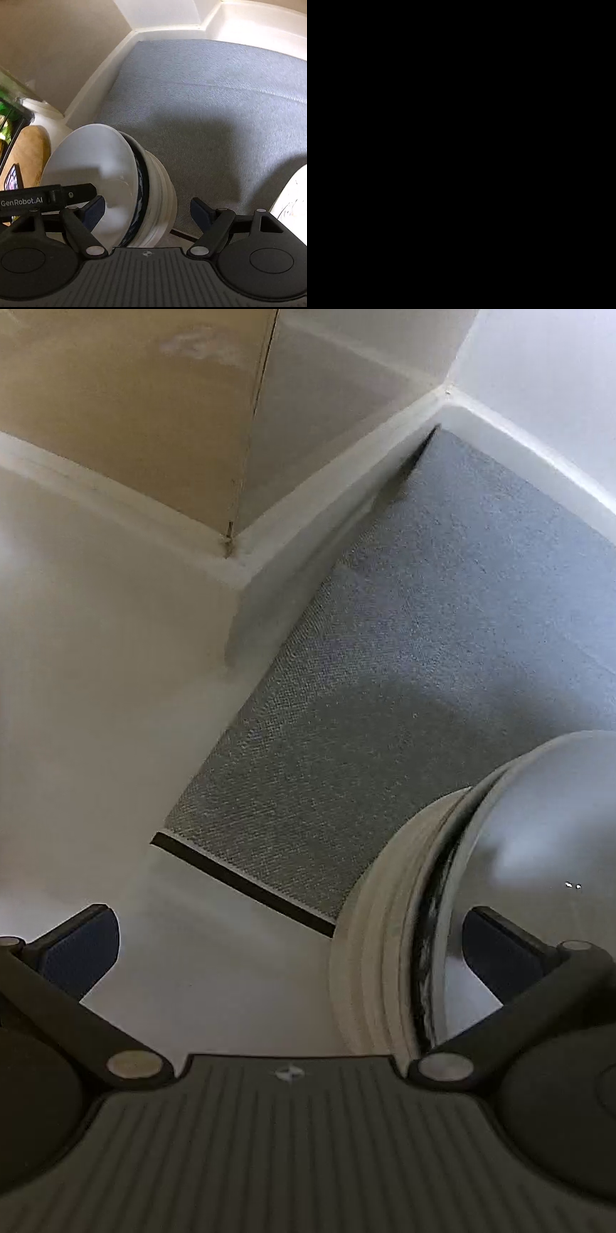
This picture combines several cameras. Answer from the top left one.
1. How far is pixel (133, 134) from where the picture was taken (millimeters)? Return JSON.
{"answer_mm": 246}
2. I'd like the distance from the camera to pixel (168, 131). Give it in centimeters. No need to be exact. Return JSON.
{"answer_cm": 23}
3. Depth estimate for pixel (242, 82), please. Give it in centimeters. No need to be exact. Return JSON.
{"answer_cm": 21}
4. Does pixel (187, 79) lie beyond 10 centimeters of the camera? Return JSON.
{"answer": true}
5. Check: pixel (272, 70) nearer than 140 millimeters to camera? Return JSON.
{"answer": false}
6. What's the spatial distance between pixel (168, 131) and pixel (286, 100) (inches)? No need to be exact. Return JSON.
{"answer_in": 7}
